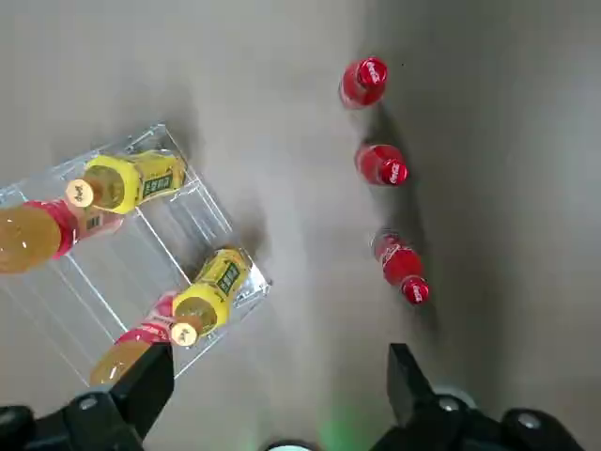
- Is distance camera to the spot at pixel x=272, y=169 smaller than 38cm? (Y/N)
- N.
- How far from the spot at pixel x=79, y=116 is the spot at pixel x=272, y=169?
- ~31.1cm
- Find out if the spot at pixel x=248, y=173 is farther than 32cm from the camera
(Y/N)
- Y.
- Would you say the spot at pixel x=193, y=293 or the spot at pixel x=396, y=129 is farther from the camera?
- The spot at pixel x=396, y=129 is further away.
- Please give distance of the spot at pixel x=69, y=80 from the spot at pixel x=396, y=129.
- They're about 49.7cm apart.
